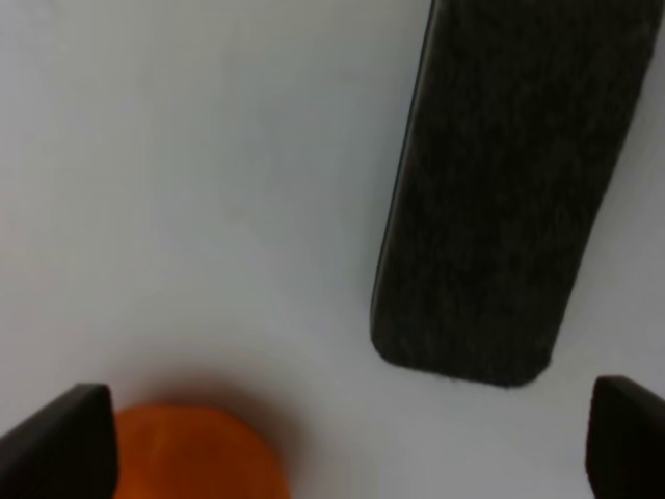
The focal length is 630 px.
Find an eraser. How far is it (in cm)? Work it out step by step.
Position in the image: (510, 186)
Edge pixels: (400, 156), (603, 198)
Size in pixels = √((603 - 400)² + (198 - 156)²) = 207 px
True size ≈ 5.4 cm
Distance = focal length · true size / size in pixels = 630 · 5.4 / 207 = 16.4 cm
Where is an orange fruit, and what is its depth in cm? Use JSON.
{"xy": [192, 456], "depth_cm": 17.9}
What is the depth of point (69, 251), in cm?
19.7
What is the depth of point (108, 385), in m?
0.219
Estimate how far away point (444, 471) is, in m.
0.231
